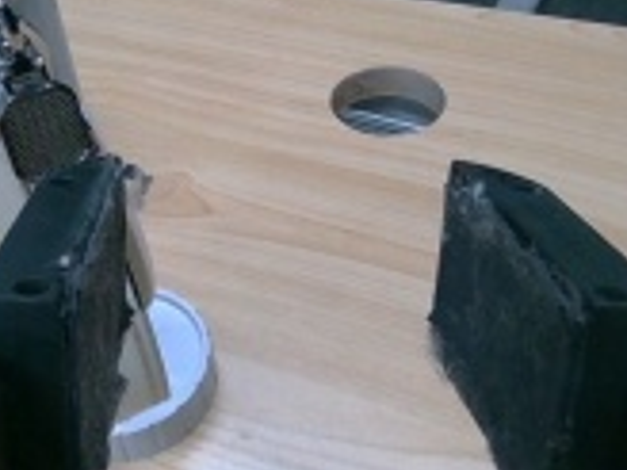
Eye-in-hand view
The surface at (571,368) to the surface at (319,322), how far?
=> 20.9cm
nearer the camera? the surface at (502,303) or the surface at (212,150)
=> the surface at (502,303)
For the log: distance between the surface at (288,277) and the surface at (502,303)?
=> 21.1cm
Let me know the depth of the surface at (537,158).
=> 34.1cm
